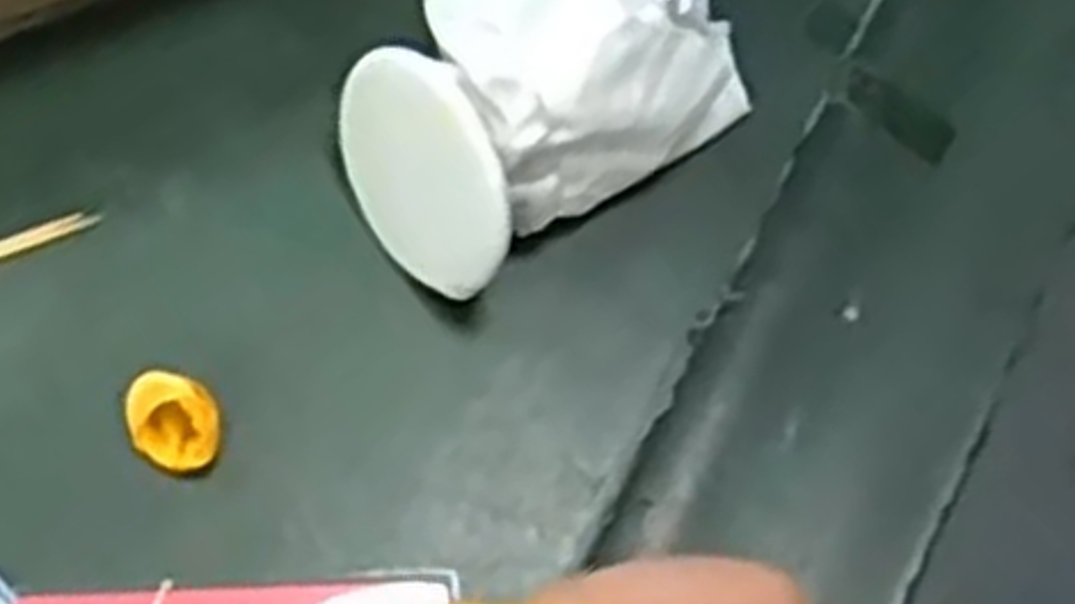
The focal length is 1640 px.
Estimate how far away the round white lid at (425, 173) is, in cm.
34.0
